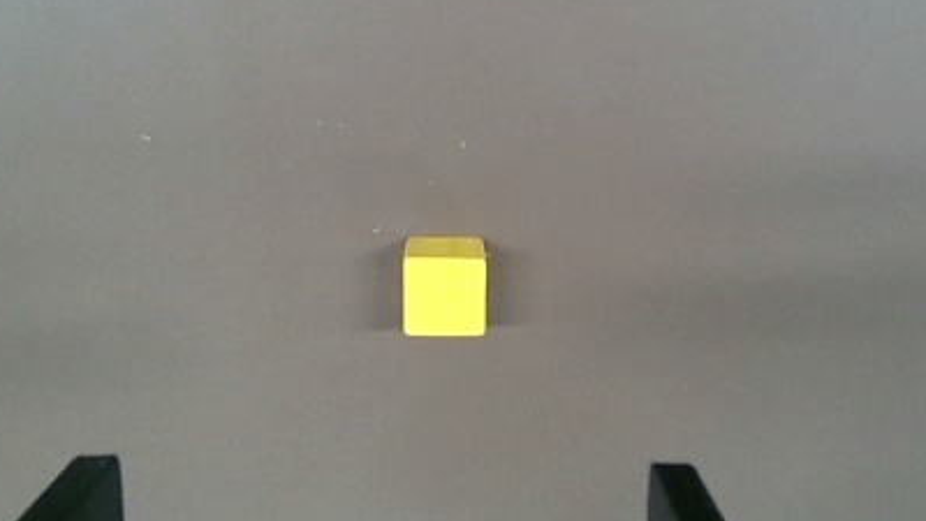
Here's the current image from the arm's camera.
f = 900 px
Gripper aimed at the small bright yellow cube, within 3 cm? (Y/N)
N

